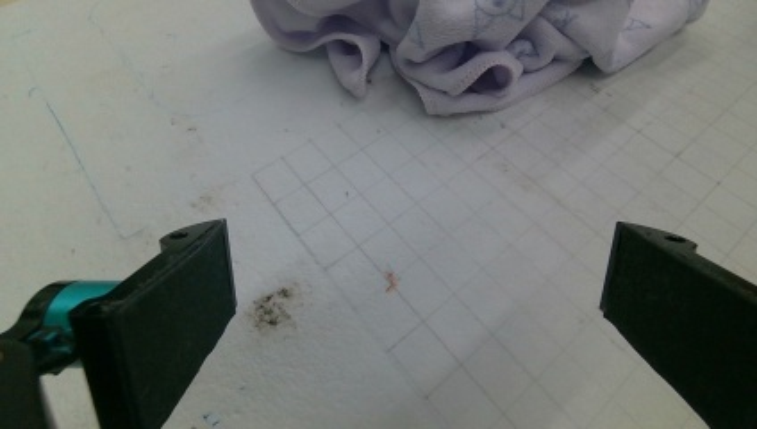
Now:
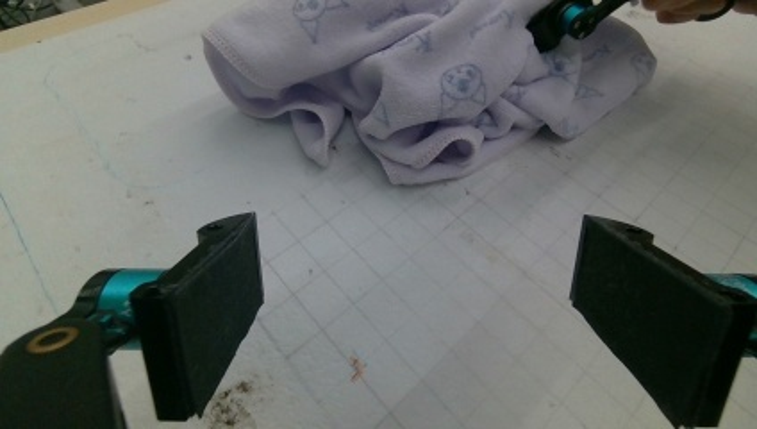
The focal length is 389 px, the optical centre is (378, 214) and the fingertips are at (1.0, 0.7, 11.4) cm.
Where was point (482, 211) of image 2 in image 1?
[517, 143]
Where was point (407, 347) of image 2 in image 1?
[440, 264]
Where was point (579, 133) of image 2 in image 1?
[621, 67]
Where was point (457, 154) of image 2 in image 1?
[494, 85]
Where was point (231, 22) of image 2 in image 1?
out of view
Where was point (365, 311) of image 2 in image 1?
[399, 231]
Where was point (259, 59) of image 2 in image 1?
out of view
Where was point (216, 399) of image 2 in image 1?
[258, 303]
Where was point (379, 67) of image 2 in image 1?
out of view
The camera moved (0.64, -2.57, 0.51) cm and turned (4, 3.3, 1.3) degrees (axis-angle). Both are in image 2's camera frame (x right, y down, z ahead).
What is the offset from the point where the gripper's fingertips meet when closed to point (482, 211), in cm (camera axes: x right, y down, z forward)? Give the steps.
Same point in image 1: (517, 143)
Lens distortion: small
With the camera's turn undone = (517, 143) rotated by (-4, -3.3, -1.3) degrees = (490, 169)
Shift in y = 169 - 211 = -42 px
Pixels from centre = 169 - 214 = -45 px
Depth = (focal length * move down - pixels from centre * move ahead) / shift = (389 * (-2.57) - (-45) * 0.51) / (-42) = (-999.73 - (-22.95)) / (-42) = -976.78 / (-42) = 23.3 cm
Right of the camera = (x - centre x) * depth / focal length = (482 - 378) * 23.3 / 389 = 6.2 cm
Down from the camera = (y - centre y) * depth / focal length = (211 - 214) * 23.3 / 389 = -0.2 cm
From the fingertips = (right, down, depth) - fingertips = (6.2, -0.2, 23.3) - (1.0, 0.7, 11.4) = (5.2, -0.9, 11.9) cm
Between the fingers? no
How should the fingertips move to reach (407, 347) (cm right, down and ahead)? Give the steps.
Same point in image 1: (440, 264)
Lens distortion: small
With the camera's turn undone = (440, 264) rotated by (-4, -3.3, -1.3) degrees = (419, 290)
Shift in y = 290 - 347 = -57 px
Pixels from centre = 290 - 214 = 76 px
Depth = (focal length * move down - pixels from centre * move ahead) / shift = (389 * (-2.57) - 76 * 0.51) / (-57) = (-999.73 - 38.76) / (-57) = -1038.49 / (-57) = 18.2 cm
Right of the camera = (x - centre x) * depth / focal length = (407 - 378) * 18.2 / 389 = 1.4 cm
Down from the camera = (y - centre y) * depth / focal length = (347 - 214) * 18.2 / 389 = 6.2 cm
From the fingertips = (right, down, depth) - fingertips = (1.4, 6.2, 18.2) - (1.0, 0.7, 11.4) = (0.4, 5.5, 6.8) cm
Between the fingers? no
